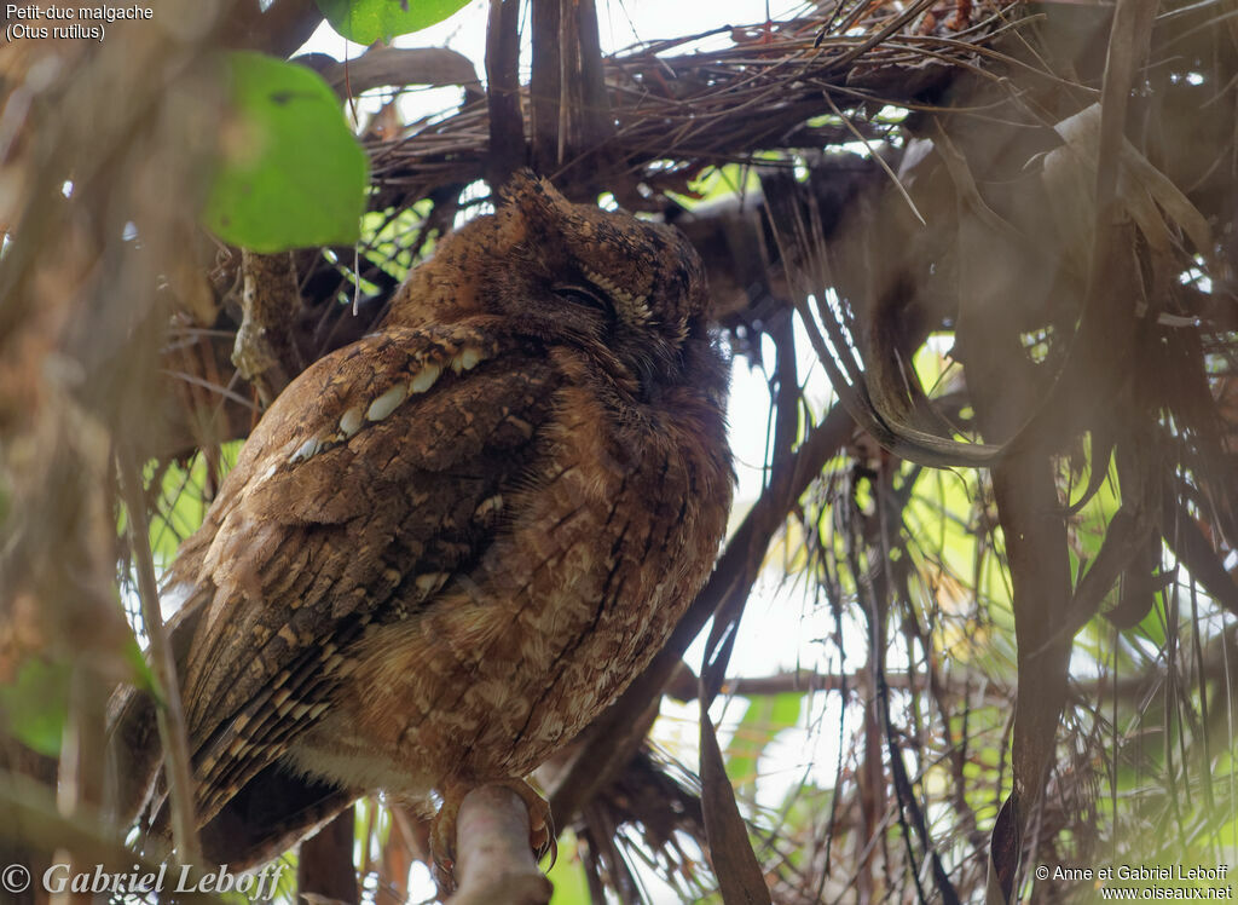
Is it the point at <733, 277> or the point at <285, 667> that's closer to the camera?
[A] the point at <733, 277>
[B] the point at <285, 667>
[B] the point at <285, 667>

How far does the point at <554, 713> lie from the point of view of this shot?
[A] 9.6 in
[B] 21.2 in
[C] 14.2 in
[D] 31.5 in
[C] 14.2 in

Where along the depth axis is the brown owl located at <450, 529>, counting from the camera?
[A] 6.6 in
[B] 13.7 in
[B] 13.7 in

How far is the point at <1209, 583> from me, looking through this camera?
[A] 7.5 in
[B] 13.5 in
[B] 13.5 in

